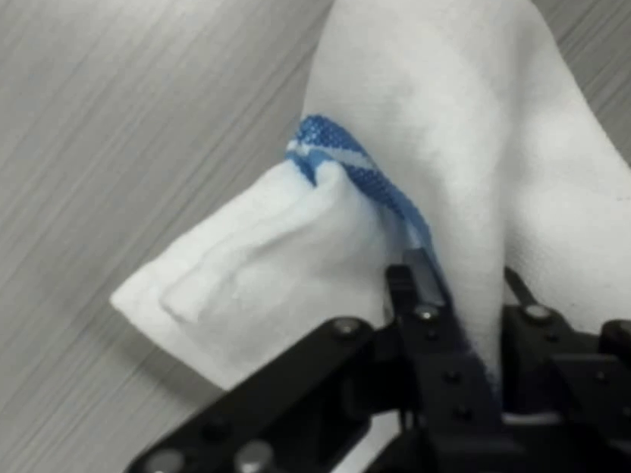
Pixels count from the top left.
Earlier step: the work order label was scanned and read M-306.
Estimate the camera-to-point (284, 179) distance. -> Approximately 172 millimetres.
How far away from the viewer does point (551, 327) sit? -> The camera is 123 millimetres from point (551, 327).
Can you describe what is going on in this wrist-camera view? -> A black gripper with visible screws is at the bottom of the view, holding a piece of white cloth with a blue stripe. The cloth is bunched and draped over a grey surface marked with fine streaks.
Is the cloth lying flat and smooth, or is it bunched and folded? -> It is bunched and folded.
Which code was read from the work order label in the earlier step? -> The work order label read M-306.
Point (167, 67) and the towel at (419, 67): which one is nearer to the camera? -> That would be the towel at (419, 67).
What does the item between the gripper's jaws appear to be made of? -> It appears to be made of soft woven fabric, such as cotton.
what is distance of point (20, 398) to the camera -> Its depth is about 203 millimetres.
